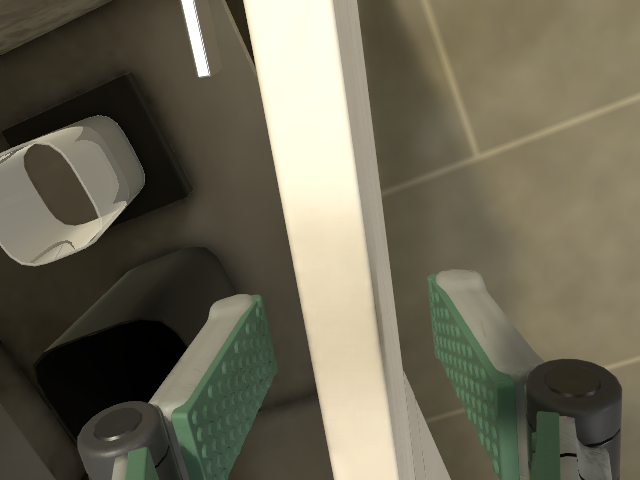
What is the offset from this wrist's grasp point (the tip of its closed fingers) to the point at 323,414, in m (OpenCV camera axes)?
(-0.006, 0.020, 0.004)

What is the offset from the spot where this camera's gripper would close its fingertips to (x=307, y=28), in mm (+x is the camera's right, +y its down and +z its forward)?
(-10, -69, -33)

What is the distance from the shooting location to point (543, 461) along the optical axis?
0.093m

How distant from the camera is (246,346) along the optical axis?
148mm

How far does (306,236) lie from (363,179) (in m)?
0.039

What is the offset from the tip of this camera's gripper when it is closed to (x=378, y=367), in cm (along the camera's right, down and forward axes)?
(0.7, 0.6, -0.2)

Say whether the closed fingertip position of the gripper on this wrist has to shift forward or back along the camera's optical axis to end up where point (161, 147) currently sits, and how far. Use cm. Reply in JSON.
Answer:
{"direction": "forward", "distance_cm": 67.0}

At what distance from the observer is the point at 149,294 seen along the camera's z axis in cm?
75.4

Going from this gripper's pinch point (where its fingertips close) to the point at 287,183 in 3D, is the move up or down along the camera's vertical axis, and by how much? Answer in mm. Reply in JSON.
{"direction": "up", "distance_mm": 39}

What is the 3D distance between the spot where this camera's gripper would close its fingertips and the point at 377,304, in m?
0.014

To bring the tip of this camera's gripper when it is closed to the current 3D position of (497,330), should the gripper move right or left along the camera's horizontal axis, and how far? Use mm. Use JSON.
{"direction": "right", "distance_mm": 29}

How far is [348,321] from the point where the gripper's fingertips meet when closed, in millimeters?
10

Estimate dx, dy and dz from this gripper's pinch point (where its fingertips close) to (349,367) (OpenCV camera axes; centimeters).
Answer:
(0.0, 0.6, -0.2)

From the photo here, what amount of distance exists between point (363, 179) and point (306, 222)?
0.039 metres

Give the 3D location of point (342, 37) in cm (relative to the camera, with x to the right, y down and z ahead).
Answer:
(0.5, -4.8, 14.5)

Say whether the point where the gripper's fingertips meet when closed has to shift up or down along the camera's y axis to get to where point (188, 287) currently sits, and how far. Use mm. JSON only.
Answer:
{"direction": "down", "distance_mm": 34}

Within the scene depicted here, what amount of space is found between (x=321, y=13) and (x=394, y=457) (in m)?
0.114

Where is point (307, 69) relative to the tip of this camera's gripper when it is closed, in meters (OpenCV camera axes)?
(-0.010, -0.061, -0.029)

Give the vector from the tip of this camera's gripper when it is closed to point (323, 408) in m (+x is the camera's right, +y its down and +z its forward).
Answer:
(-0.006, 0.018, 0.004)

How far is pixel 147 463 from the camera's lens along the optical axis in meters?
0.108
